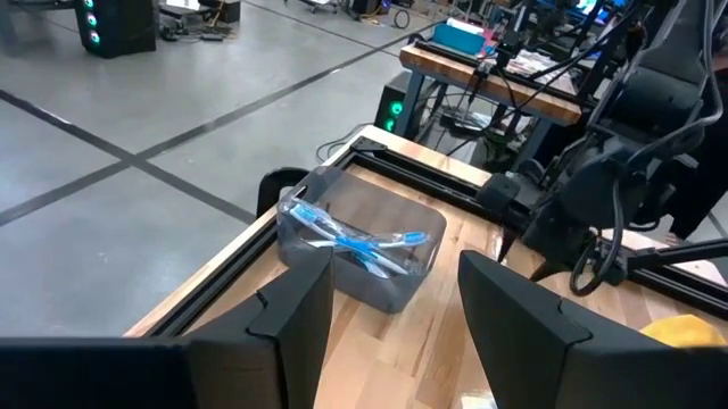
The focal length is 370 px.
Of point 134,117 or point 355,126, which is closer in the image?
point 134,117

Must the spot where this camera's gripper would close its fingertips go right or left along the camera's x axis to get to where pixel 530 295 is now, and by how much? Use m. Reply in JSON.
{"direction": "right", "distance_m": 0.023}

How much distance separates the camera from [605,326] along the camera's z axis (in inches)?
2.46

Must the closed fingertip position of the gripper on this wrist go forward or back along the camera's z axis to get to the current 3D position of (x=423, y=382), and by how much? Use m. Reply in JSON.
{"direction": "forward", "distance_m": 0.279}

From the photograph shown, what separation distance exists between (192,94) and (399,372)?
110.47 inches

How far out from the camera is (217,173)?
79.26 inches

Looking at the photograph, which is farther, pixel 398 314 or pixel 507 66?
pixel 507 66

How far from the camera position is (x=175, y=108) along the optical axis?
8.063ft

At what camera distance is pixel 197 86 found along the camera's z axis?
2.784m

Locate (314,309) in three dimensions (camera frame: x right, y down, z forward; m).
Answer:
(-0.011, 0.022, 0.079)

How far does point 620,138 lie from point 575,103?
1389mm

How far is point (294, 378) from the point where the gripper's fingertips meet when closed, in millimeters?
50

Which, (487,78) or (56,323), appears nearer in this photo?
(56,323)

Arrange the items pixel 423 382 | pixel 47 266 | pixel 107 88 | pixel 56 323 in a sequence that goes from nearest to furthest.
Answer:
pixel 423 382 < pixel 56 323 < pixel 47 266 < pixel 107 88

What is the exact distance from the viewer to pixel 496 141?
2506 millimetres

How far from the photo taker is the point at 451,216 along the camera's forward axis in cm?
64.6

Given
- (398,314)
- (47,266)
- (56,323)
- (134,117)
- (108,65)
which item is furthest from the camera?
(108,65)

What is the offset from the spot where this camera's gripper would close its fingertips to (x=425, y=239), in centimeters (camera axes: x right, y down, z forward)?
(7.0, 2.3, 38.4)

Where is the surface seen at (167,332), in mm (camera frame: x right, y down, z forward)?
(-193, 121, 355)

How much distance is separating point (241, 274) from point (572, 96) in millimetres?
1614

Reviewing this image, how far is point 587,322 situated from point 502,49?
1733mm

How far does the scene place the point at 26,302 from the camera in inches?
47.63

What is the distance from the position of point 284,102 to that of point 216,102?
0.520 metres

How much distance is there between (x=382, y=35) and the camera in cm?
525.1

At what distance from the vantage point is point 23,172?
5.480 ft

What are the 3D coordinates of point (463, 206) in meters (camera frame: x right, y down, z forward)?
(0.177, -0.003, 0.671)

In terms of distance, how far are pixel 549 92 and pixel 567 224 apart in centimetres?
141.4
